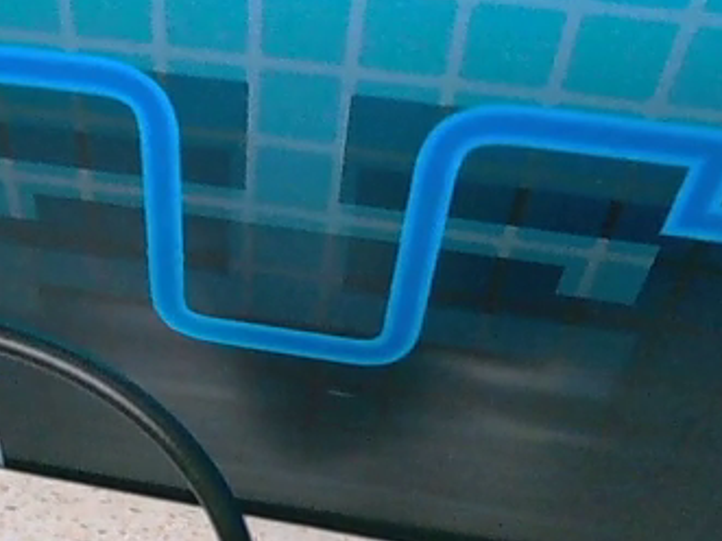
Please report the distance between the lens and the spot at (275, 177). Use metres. I'd say 0.367 metres.
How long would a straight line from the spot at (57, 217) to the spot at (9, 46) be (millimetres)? I get 85 millimetres.
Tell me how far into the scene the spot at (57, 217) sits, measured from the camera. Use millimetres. The camera is 390 millimetres from the spot at (57, 217).
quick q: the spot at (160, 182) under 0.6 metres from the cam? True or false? true
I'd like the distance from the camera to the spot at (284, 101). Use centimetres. Looks like 34.3 centimetres.
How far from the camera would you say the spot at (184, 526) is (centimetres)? 50.5 centimetres or so.
